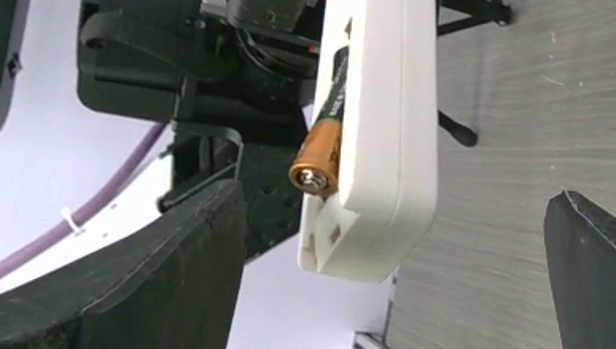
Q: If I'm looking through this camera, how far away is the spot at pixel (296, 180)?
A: About 15 cm.
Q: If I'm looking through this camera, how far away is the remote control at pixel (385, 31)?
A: About 15 cm.
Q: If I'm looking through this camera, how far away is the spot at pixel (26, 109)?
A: About 77 cm.
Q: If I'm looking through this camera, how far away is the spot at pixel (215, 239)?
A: About 13 cm.
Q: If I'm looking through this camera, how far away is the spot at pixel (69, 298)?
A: About 9 cm.
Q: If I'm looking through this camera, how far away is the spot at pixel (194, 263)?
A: About 12 cm.
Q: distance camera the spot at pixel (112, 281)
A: About 10 cm.
